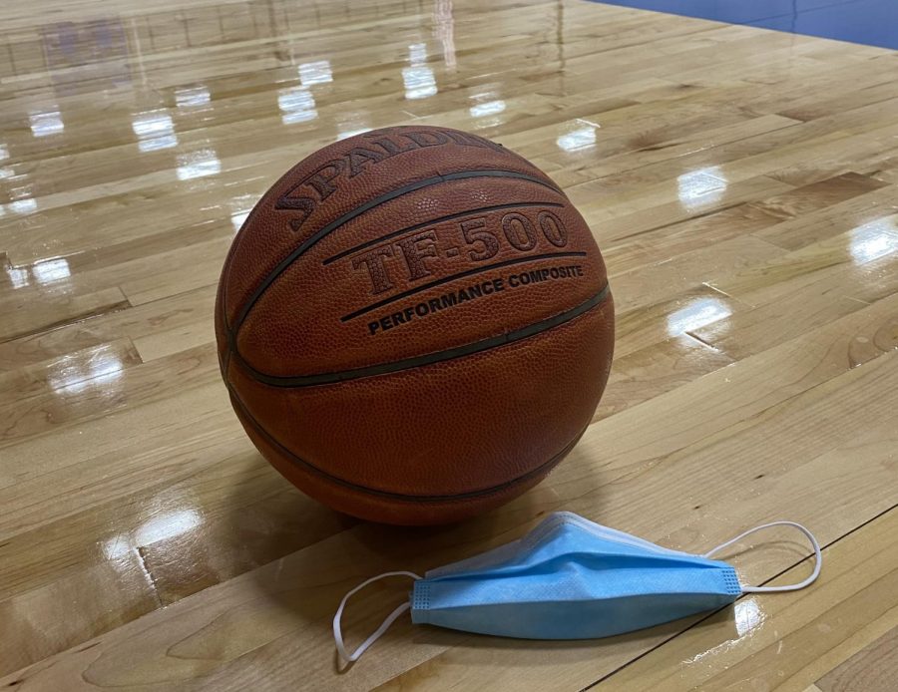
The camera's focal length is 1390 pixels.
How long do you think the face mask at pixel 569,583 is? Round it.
11 inches
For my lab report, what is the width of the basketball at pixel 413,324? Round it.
9 inches
